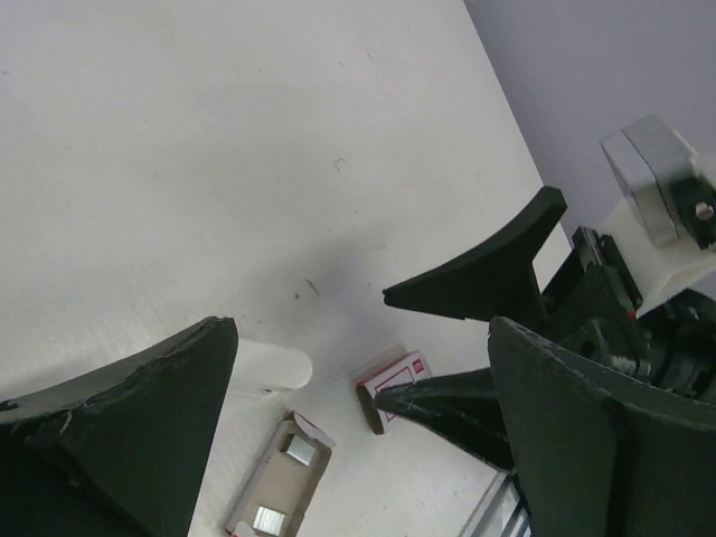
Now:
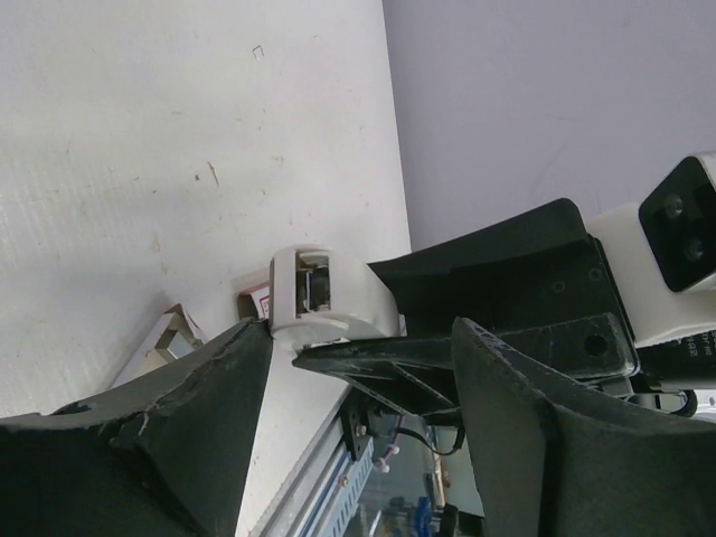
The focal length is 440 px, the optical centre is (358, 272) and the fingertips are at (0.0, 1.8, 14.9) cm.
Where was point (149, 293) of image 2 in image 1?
[266, 408]
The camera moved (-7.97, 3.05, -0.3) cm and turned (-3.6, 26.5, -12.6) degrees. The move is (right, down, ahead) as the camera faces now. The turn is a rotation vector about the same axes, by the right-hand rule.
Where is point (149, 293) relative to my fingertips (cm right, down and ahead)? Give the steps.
In image 1: (266, 408)
Lens distortion: small
With the camera's turn undone = (266, 408) rotated by (3.6, -26.5, 12.6) degrees = (-19, 354)
Shift in x = -19 - 149 = -168 px
Pixels from centre = -19 - 358 = -377 px
Depth = (focal length * move right - pixels from centre * move ahead) / shift = (440 * (-7.97) - (-377) * (-0.3)) / (-168) = (-3506.8 - 113.1) / (-168) = -3619.9 / (-168) = 21.5 cm
Right of the camera = (x - centre x) * depth / focal length = (149 - 358) * 21.5 / 440 = -10.2 cm
Down from the camera = (y - centre y) * depth / focal length = (293 - 272) * 21.5 / 440 = 1.0 cm
Offset = (right, down, depth) - fingertips = (-10.2, 1.0, 21.5) - (0.0, 1.8, 14.9) = (-10.2, -0.8, 6.6) cm
If I closed now, would that point be between the fingertips? no
